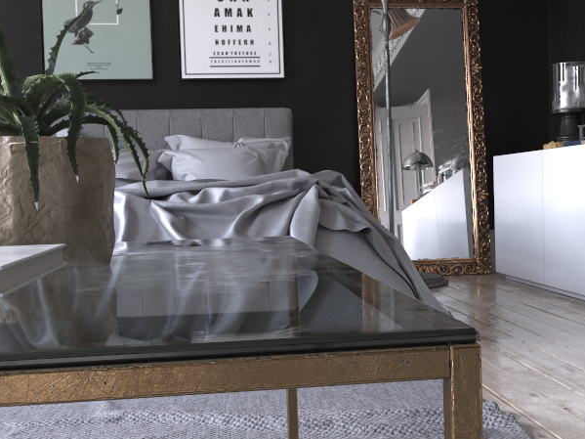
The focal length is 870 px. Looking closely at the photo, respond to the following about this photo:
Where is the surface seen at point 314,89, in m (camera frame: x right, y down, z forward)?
(0.17, -0.99, 6.61)

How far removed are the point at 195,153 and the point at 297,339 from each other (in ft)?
17.6

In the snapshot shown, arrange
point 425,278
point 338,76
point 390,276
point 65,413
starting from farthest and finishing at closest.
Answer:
point 338,76 → point 425,278 → point 390,276 → point 65,413

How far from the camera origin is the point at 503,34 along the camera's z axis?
6738 mm

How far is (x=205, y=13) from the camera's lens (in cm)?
646

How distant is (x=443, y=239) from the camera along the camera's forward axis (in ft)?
21.5

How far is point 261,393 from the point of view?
2.88 metres

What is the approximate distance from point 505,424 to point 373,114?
4.40m

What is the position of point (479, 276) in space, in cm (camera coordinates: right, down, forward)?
(140, 42, 641)

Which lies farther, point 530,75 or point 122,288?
point 530,75

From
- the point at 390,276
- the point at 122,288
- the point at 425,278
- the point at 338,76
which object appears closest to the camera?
the point at 122,288

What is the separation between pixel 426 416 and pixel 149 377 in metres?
2.00

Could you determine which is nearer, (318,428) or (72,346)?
(72,346)

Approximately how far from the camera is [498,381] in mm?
2927

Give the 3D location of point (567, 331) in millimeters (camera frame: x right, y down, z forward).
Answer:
(1249, 510, 3865)

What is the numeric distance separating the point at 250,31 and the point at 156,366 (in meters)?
6.09

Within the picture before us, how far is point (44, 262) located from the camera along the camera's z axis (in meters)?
0.87

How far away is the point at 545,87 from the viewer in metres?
6.78

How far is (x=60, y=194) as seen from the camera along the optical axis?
4.11 ft

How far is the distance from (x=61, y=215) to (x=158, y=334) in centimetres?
65

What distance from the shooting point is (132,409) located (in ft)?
8.98

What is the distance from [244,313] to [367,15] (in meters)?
6.07

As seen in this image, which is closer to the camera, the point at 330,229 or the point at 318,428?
the point at 318,428
